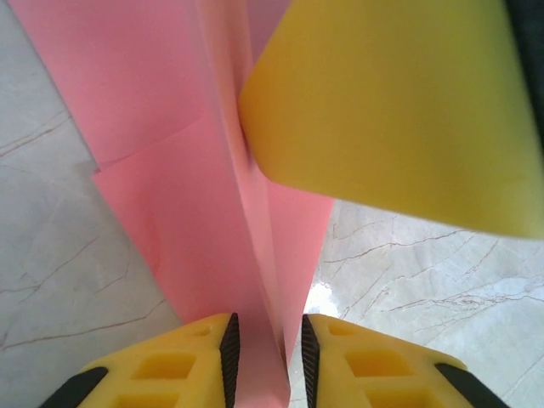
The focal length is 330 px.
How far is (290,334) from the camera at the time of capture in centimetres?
10.3

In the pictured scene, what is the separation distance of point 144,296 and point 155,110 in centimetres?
4.8

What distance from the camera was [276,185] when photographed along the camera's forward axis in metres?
0.100

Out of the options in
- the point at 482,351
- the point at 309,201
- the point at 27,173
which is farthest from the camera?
the point at 482,351

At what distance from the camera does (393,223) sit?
4.76 inches

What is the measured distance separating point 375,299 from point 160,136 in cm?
8.9

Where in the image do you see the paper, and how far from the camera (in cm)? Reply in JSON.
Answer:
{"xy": [188, 213], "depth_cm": 8.8}

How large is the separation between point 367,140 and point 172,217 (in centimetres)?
6.4

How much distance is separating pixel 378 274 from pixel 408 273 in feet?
0.048

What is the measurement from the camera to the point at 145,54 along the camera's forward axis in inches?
3.30

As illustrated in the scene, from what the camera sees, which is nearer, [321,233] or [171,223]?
[171,223]

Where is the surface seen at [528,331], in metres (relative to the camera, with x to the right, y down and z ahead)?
(0.123, 0.060, 0.155)

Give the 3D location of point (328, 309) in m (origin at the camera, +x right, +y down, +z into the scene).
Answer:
(0.020, 0.034, 0.110)

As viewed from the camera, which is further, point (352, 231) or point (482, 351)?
point (482, 351)

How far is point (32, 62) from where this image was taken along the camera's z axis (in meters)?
0.076

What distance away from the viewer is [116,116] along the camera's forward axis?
0.270 feet

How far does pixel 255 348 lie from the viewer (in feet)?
0.318

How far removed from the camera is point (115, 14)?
0.265 feet
